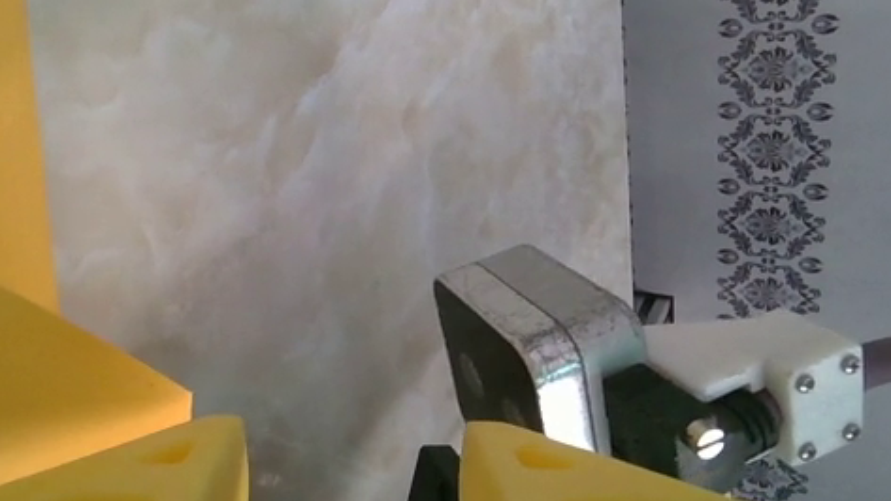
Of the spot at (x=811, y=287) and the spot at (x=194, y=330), the spot at (x=811, y=287) is higher.
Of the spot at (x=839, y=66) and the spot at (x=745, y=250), the spot at (x=839, y=66) is higher.
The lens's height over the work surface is 0.130 meters.
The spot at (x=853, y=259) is 0.127 meters above the work surface.
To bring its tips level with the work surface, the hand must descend 0.080 meters.
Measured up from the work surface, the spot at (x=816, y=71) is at 0.096 meters.
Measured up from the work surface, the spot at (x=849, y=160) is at 0.119 meters.
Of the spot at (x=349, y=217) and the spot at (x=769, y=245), the spot at (x=349, y=217) is lower.
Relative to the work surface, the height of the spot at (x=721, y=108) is 0.039 meters.
